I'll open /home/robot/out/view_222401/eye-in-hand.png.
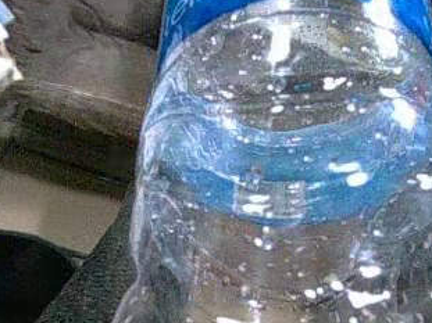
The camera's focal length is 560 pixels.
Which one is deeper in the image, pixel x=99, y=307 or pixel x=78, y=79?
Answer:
Pixel x=78, y=79
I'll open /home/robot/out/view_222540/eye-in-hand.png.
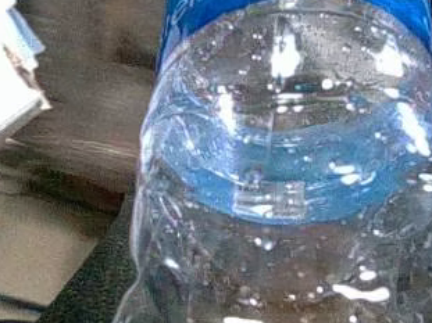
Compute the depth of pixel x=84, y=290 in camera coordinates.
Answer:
2.8 inches
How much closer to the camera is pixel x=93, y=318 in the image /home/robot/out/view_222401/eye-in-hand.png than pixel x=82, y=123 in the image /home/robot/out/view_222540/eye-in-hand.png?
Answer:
33.0 inches
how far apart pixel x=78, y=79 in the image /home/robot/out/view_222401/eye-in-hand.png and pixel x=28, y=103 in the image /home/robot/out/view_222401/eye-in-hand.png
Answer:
4.2 inches
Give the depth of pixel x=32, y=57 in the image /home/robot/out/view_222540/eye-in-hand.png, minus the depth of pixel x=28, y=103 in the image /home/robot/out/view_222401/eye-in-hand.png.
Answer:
-33.5 inches
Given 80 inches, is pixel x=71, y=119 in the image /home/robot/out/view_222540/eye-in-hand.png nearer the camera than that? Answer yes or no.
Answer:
Yes
